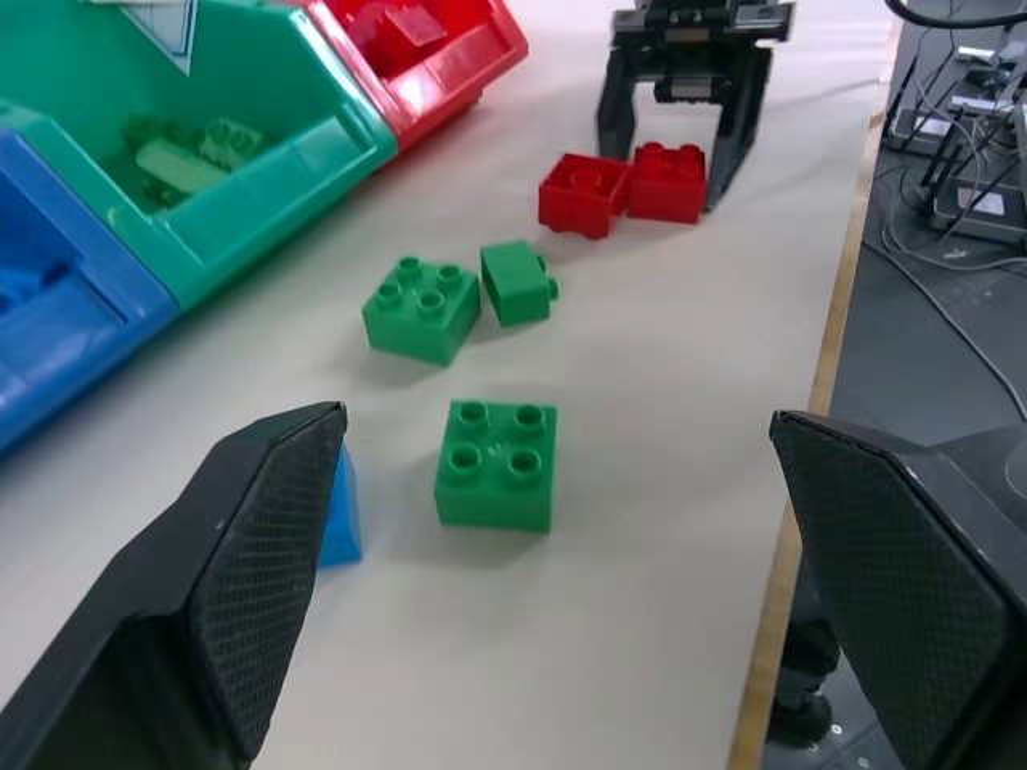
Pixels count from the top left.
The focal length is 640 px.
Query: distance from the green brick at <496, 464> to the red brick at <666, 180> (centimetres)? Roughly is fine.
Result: 16 cm.
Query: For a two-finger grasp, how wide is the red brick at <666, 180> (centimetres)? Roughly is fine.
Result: 3 cm.
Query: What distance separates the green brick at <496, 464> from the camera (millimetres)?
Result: 170 mm.
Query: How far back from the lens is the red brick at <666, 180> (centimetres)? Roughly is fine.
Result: 26 cm.
